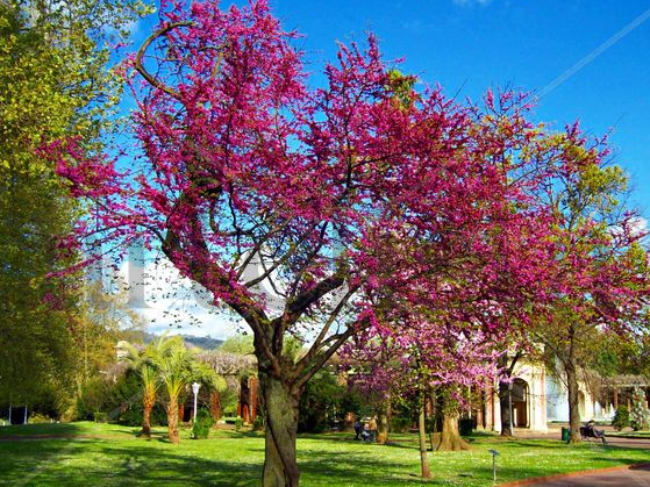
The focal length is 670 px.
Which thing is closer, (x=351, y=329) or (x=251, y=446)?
(x=351, y=329)

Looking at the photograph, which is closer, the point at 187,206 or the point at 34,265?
the point at 187,206

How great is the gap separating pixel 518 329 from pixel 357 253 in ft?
13.3

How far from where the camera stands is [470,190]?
11.2m

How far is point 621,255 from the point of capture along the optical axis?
16.0 meters

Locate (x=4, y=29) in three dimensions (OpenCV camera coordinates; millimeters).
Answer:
(-7630, -5088, 15994)

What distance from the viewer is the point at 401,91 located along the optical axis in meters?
12.6

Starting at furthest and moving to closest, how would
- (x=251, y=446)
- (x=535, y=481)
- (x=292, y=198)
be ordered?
(x=251, y=446)
(x=535, y=481)
(x=292, y=198)

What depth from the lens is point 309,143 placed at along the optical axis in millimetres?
12286

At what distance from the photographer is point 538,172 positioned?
480 inches

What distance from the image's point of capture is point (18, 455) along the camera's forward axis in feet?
81.5

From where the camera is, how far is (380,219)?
37.7 feet

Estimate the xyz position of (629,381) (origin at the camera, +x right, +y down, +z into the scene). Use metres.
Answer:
(33.23, 15.09, 72.50)

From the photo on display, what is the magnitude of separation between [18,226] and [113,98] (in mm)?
7658

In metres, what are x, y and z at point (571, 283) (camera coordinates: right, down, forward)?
(4.43, 0.71, 11.98)

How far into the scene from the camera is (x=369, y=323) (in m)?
12.0

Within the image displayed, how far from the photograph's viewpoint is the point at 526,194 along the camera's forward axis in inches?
474

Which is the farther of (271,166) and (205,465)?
(205,465)

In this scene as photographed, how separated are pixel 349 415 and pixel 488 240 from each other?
41399 mm

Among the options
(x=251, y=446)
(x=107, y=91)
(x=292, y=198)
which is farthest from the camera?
(x=251, y=446)

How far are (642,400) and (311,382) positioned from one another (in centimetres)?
2349

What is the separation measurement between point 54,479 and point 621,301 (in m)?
15.0

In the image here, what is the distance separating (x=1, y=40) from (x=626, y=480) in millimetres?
20226
